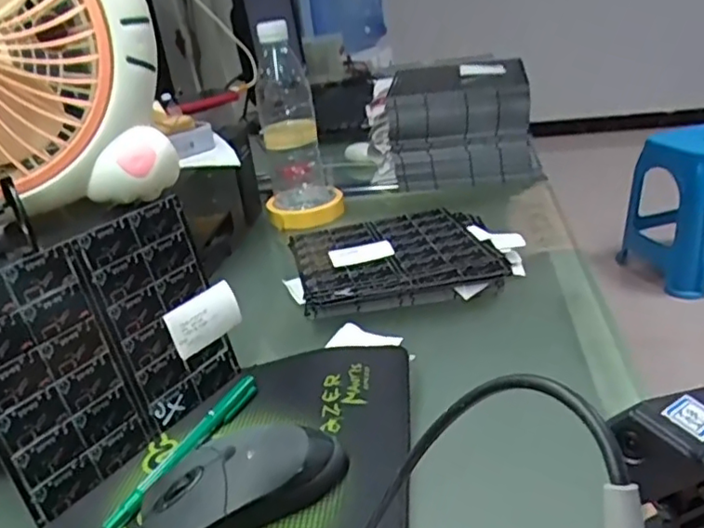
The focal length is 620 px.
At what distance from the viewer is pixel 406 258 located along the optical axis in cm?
55.0

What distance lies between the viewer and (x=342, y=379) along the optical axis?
425 mm

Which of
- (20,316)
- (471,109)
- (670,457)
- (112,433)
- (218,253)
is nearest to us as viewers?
(670,457)

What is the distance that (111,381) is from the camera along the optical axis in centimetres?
38.4

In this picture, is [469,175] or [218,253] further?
[469,175]

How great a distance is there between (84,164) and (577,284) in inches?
15.98

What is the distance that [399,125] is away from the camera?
74.5 centimetres

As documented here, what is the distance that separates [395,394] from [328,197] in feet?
1.34

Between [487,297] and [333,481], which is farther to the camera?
[487,297]

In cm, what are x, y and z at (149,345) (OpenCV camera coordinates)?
(-13.3, 5.3, 40.6)

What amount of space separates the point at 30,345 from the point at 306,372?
0.583 feet

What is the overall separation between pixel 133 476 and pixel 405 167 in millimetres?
512

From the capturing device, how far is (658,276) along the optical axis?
2.35 meters

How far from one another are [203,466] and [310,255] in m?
0.29

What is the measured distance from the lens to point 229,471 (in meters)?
0.33

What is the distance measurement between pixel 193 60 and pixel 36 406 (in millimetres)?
1459

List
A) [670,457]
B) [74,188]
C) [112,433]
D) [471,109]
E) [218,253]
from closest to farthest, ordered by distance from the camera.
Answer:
[670,457] < [112,433] < [74,188] < [218,253] < [471,109]

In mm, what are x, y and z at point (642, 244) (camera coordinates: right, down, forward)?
(1074, -71, 2300)

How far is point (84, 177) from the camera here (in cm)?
44.0

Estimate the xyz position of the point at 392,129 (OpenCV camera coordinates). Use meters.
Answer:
(0.050, -0.164, 0.759)

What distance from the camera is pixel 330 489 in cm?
34.9

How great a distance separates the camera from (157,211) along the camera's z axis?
0.41m
